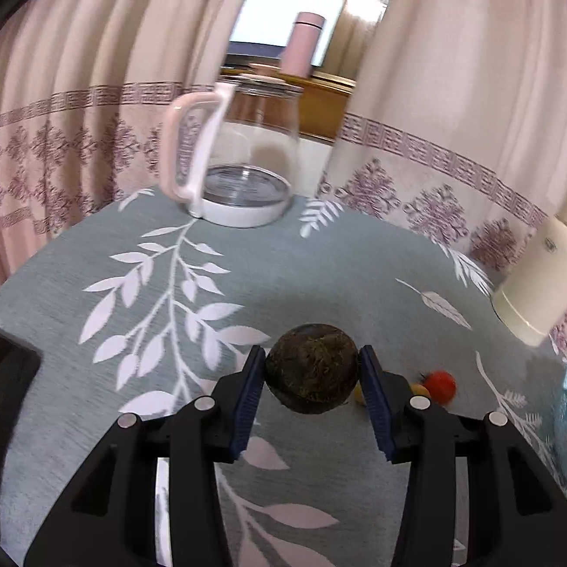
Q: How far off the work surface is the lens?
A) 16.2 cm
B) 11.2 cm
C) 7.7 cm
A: A)
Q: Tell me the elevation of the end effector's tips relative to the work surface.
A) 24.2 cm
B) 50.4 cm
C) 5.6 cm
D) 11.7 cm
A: C)
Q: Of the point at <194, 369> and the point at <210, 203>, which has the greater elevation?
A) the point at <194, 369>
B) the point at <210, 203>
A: B)
